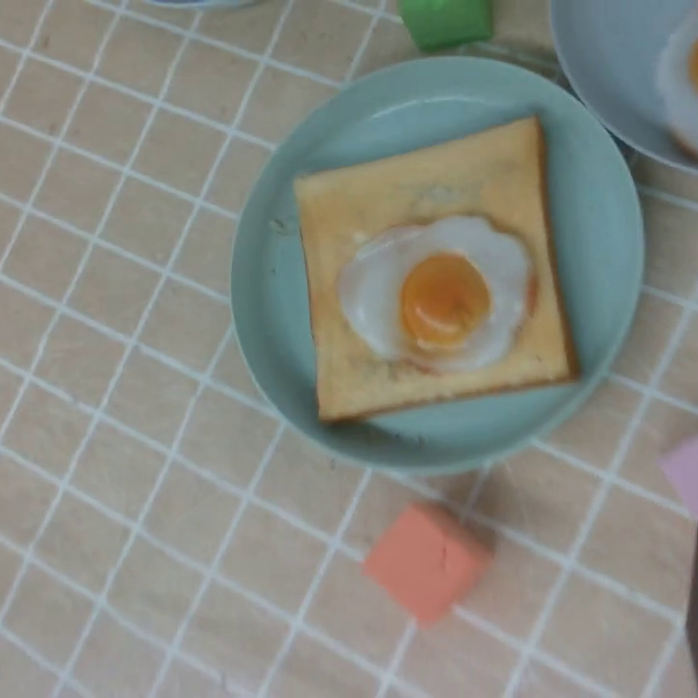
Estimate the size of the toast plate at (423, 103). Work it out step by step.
Physical size ≈ 18.3 cm
Edge pixels: (437, 58), (437, 472)
Size in pixels = 472 - 58 = 414 px
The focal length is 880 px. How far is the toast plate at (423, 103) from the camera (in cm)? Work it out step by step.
Distance = focal length · physical size / size in pixels = 880 · 18.3 / 414 = 38.9 cm
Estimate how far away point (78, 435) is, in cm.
44.6
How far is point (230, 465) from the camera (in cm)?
41.6
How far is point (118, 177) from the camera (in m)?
0.46
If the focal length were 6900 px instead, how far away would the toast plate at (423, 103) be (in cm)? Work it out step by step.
Distance = focal length · physical size / size in pixels = 6900 · 18.3 / 414 = 305.0 cm
